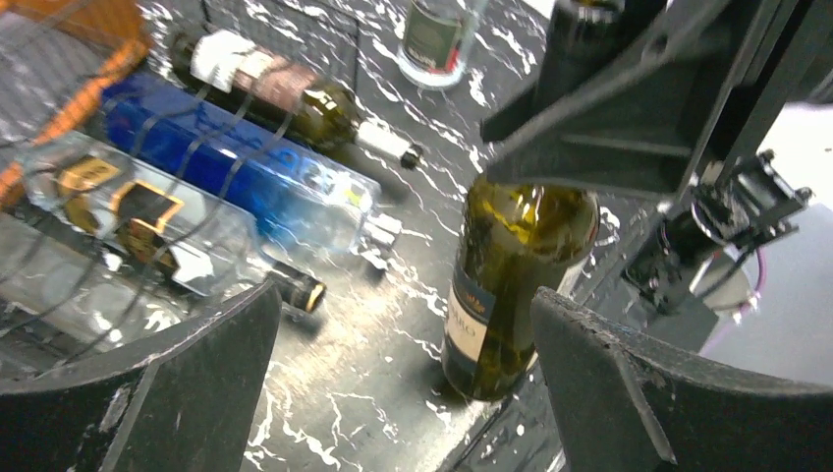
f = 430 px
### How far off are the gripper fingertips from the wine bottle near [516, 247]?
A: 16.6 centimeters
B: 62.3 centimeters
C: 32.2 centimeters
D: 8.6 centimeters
D

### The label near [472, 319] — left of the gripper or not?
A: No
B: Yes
A

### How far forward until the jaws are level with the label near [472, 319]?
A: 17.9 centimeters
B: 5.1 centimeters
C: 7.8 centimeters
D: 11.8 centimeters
B

